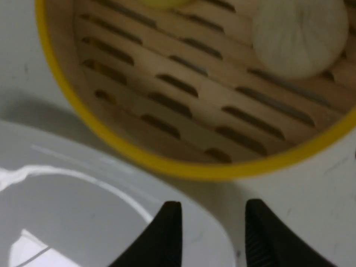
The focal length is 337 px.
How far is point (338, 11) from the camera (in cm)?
20.5
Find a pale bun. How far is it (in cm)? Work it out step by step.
Location: (298, 40)
Edge pixels: (252, 38), (346, 38)
Apparent size = 346 - 252 = 94 px
Real size ≈ 5.6 cm
Distance from the camera = focal length × real size / apparent size = 337 × 5.6 / 94 = 20.1 cm
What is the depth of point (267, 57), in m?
0.21
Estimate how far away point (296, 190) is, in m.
0.23
